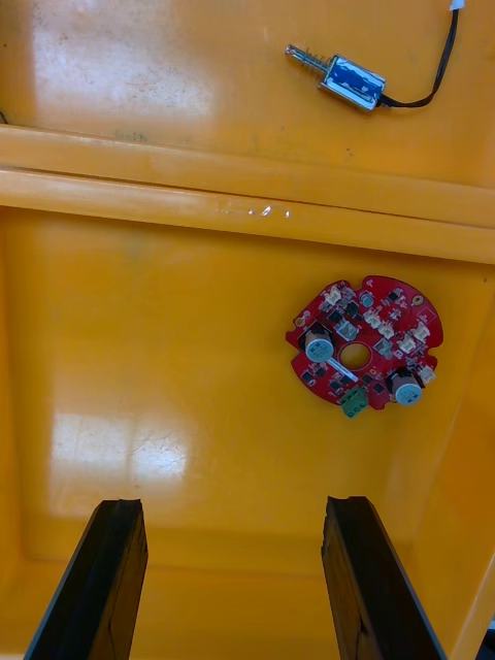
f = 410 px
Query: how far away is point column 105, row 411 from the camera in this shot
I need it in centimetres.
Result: 27.4 centimetres.
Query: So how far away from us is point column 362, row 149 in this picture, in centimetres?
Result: 22.3 centimetres.
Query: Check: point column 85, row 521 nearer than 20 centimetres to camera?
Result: No.
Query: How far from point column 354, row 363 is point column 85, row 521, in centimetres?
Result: 23.3 centimetres.
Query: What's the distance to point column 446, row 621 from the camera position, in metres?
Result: 0.271 metres.
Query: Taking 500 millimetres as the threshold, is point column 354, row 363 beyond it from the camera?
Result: No.
